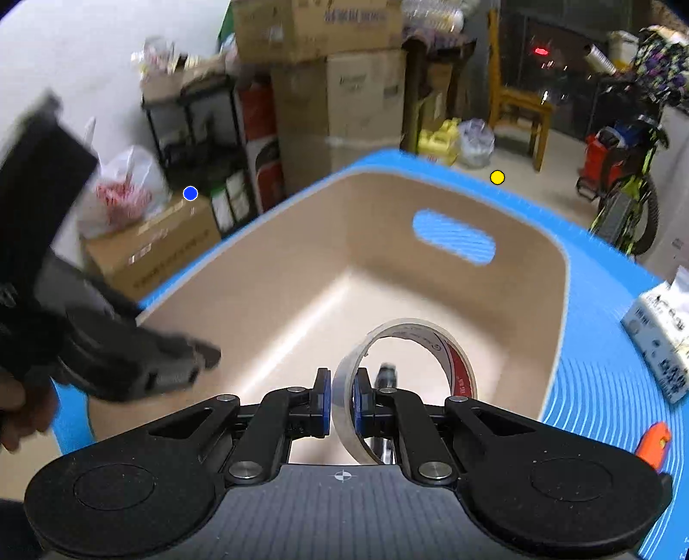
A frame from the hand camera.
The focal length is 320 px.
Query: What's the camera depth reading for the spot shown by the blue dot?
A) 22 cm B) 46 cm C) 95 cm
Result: C)
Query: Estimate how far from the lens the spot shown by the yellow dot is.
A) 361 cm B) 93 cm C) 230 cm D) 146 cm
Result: D)
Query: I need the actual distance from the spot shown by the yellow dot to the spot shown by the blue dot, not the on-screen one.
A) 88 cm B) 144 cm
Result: B)
